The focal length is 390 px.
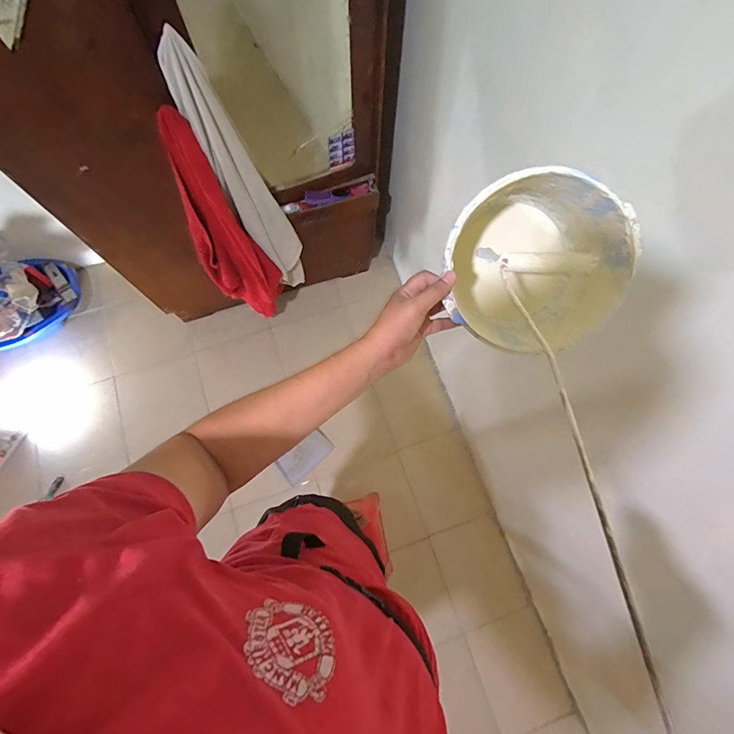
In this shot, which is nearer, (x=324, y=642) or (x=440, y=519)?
(x=324, y=642)

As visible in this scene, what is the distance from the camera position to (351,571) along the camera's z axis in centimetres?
46.4

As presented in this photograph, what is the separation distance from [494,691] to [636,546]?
1.207 m

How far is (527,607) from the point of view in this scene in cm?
163.7

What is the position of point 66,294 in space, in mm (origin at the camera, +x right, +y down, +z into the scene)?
(-1459, -351, 1911)

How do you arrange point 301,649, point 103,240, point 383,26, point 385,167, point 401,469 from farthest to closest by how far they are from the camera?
1. point 401,469
2. point 385,167
3. point 103,240
4. point 383,26
5. point 301,649

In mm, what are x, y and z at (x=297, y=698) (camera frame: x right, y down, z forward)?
(-37, 178, 212)

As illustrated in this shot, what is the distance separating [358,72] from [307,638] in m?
1.333

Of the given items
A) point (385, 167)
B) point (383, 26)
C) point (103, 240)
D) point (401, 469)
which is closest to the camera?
point (383, 26)

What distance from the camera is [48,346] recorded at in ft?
6.861

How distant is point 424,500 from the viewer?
1791 mm

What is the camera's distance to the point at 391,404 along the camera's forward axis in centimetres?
187.6

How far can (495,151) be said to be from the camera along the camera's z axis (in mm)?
964

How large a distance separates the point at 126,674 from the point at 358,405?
5.575 ft

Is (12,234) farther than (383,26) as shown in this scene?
Yes

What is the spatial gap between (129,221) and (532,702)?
2.415m

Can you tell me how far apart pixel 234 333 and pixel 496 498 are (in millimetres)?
1471

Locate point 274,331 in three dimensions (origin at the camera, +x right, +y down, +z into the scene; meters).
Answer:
(-0.481, -0.182, 2.050)

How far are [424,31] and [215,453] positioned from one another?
1286mm

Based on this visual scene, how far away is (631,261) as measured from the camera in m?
0.451

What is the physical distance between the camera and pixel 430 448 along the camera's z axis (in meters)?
1.823

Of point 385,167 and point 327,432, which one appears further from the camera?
point 327,432

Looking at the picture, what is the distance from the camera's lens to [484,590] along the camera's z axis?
66.84 inches
